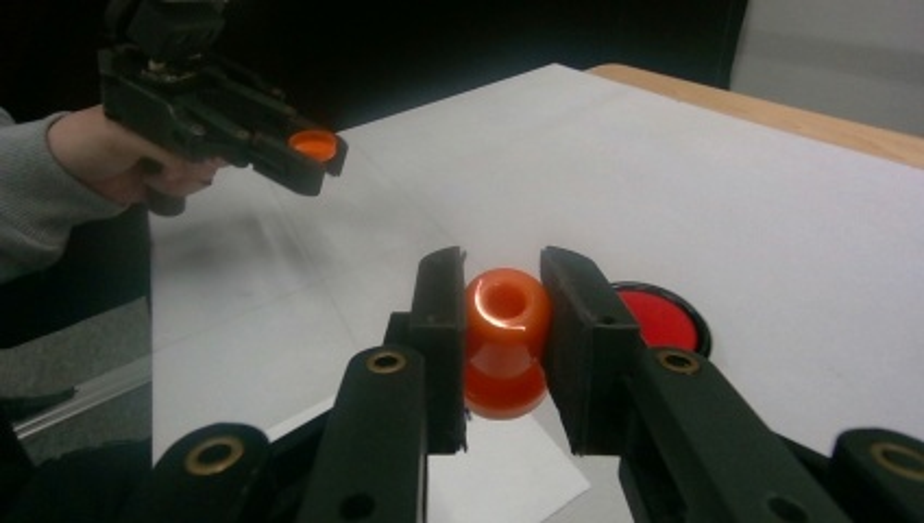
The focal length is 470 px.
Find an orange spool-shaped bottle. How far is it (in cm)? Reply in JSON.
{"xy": [508, 306], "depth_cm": 8.6}
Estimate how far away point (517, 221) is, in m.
0.341
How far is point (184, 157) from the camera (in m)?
0.266
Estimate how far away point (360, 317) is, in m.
0.284
